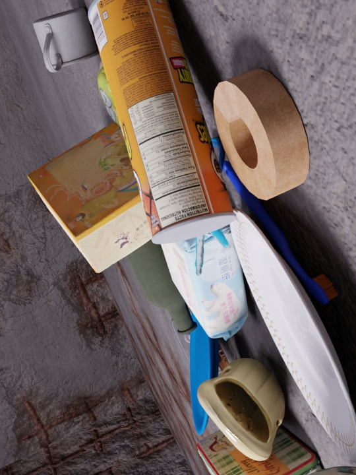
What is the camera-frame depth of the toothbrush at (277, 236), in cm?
52.7
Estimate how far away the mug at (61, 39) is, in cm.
88.6
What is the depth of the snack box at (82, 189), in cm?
78.1
